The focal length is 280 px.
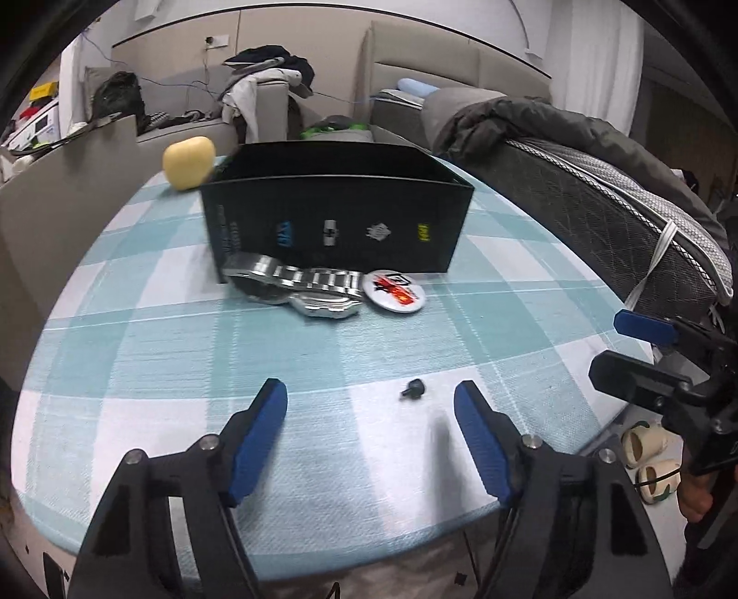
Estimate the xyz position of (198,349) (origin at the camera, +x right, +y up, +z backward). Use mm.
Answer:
(-95, -19, -137)

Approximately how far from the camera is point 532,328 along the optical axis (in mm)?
183

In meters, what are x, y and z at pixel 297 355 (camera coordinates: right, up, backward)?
(-0.037, -0.021, -0.145)

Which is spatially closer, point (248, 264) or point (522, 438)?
point (522, 438)

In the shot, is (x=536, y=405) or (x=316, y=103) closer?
(x=536, y=405)

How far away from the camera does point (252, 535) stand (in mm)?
79

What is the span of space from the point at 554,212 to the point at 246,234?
0.704 meters

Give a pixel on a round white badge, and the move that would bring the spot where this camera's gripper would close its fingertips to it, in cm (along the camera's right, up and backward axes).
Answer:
(393, 291), offset (1.6, 4.9, -4.9)

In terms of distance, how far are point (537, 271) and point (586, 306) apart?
63 millimetres

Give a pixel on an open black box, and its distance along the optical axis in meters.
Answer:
[337, 217], 0.164 meters

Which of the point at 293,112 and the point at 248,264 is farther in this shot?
the point at 293,112

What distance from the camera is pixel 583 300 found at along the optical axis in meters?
0.225

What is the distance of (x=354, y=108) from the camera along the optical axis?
159.4 centimetres

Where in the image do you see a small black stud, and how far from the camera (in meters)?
(414, 388), 0.133 meters

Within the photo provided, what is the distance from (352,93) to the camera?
4.937 feet

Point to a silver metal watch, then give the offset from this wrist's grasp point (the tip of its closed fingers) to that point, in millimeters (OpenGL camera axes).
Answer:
(300, 288), offset (-40, 50, -32)

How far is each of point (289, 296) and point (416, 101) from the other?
55.38 inches

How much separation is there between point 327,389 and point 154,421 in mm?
92

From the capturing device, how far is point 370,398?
0.133 meters

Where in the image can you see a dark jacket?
[276, 59]

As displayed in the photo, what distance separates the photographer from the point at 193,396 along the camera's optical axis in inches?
4.62

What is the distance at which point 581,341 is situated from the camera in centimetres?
18.1
